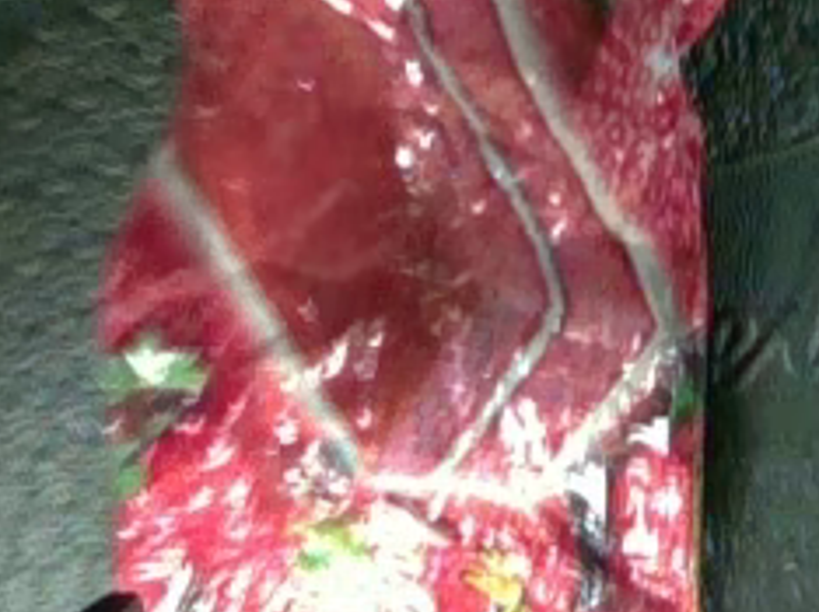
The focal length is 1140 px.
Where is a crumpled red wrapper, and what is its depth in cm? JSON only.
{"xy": [418, 285], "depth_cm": 10.3}
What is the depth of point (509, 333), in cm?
10.3
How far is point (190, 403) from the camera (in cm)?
10.7
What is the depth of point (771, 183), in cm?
10.5
